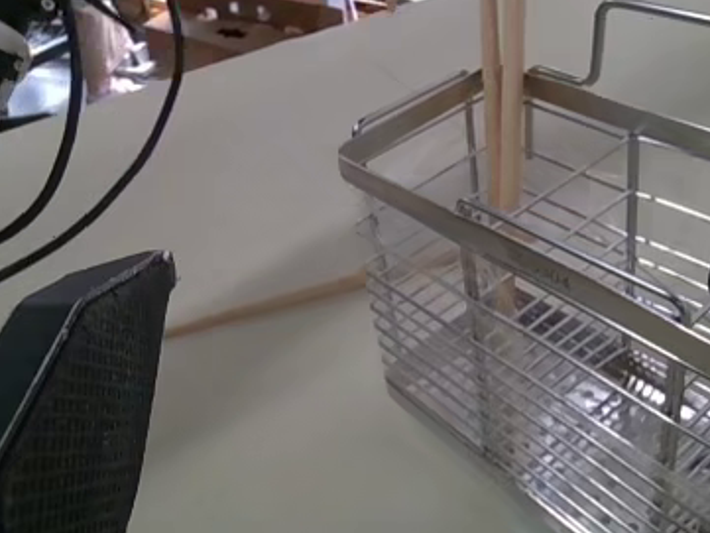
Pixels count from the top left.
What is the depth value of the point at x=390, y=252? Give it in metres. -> Looking through the camera, the point at x=390, y=252 is about 0.300 metres away.
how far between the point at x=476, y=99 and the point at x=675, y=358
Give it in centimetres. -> The vector from the point at x=476, y=99 to the point at x=675, y=358 has a length of 15.1 centimetres.
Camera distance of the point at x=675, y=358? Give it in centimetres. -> The camera sees the point at x=675, y=358 at a depth of 19.3 centimetres.
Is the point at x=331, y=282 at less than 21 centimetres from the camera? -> no
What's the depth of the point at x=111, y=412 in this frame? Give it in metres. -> The depth of the point at x=111, y=412 is 0.079 metres.
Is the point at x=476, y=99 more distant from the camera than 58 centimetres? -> no
